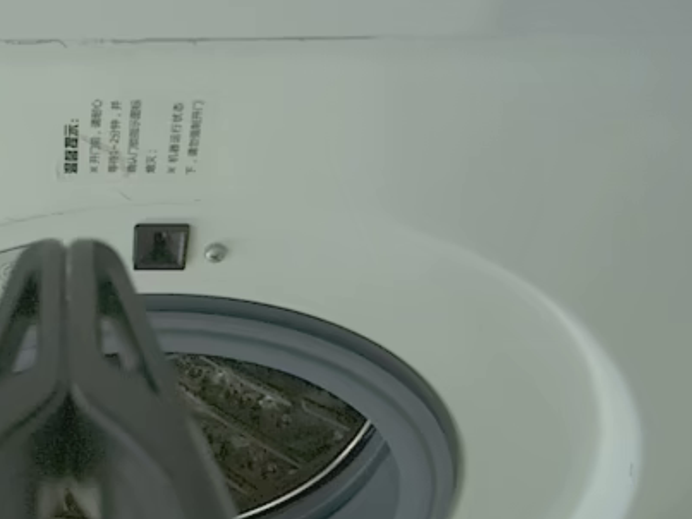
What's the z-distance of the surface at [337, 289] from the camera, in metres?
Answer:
0.372 m
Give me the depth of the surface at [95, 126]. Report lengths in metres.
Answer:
0.265 m
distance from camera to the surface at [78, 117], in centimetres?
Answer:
26.2 cm
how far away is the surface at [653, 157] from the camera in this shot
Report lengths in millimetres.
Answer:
338 mm
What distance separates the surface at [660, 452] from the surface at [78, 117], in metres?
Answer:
0.331 m
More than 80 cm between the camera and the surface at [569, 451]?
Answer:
no
